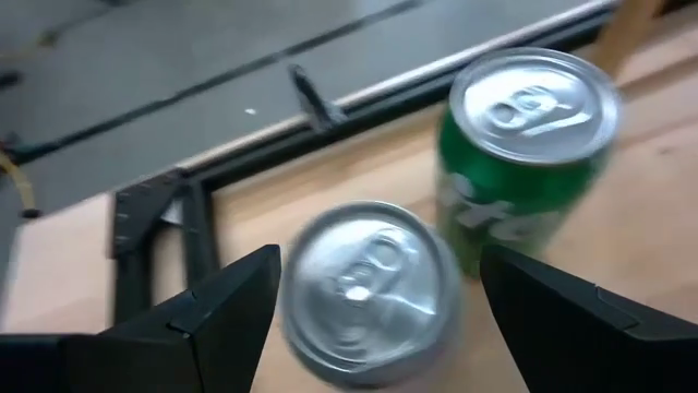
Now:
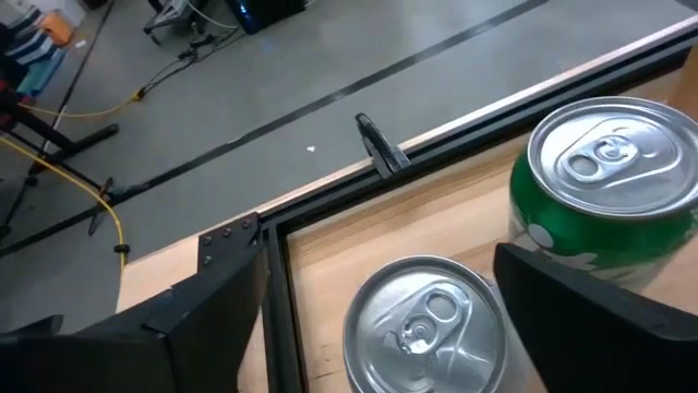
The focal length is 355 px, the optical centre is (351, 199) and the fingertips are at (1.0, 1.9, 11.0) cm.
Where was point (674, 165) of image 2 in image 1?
[582, 114]
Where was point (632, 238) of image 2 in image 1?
[543, 185]
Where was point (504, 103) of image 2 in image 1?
[437, 64]
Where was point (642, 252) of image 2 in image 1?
[550, 200]
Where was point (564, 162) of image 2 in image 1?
[487, 110]
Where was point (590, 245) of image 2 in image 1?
[507, 193]
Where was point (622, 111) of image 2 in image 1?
[542, 64]
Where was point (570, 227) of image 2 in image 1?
[491, 175]
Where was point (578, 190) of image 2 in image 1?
[499, 138]
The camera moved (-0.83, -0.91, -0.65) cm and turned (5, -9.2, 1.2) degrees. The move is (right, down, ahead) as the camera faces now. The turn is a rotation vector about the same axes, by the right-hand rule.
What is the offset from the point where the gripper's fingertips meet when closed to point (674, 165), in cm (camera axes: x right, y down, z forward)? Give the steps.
Same point in image 1: (582, 114)
Lens distortion: small
With the camera's turn undone = (582, 114) rotated by (-5, 9.2, -1.2) degrees = (666, 131)
Shift in y = 131 - 165 = -34 px
Pixels from centre = 131 - 199 = -68 px
Depth = (focal length · move down - pixels from centre · move ahead) / shift = (355 · (-0.91) - (-68) · (-0.65)) / (-34) = (-323.05 - 44.2) / (-34) = -367.25 / (-34) = 10.8 cm
Right of the camera ≈ 10.0 cm
Down from the camera ≈ -1.1 cm
Offset = (right, down, depth) - fingertips = (10.0, -1.1, 10.8) - (1.0, 1.9, 11.0) = (9.0, -3.0, -0.2) cm
Between the fingers? no
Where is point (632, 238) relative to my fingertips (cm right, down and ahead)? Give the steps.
Same point in image 1: (543, 185)
Lens distortion: small
With the camera's turn undone = (543, 185) rotated by (-5, 9.2, -1.2) degrees = (624, 211)
Shift in y = 211 - 238 = -27 px
Pixels from centre = 211 - 199 = 12 px
Depth = (focal length · move down - pixels from centre · move ahead) / shift = (355 · (-0.91) - 12 · (-0.65)) / (-27) = (-323.05 - (-7.8)) / (-27) = -315.25 / (-27) = 11.7 cm
Right of the camera = (x - centre x) · depth / focal length = (632 - 351) · 11.7 / 355 = 9.3 cm
Down from the camera = (y - centre y) · depth / focal length = (238 - 199) · 11.7 / 355 = 1.3 cm
Offset = (right, down, depth) - fingertips = (9.3, 1.3, 11.7) - (1.0, 1.9, 11.0) = (8.3, -0.6, 0.7) cm
Between the fingers? no
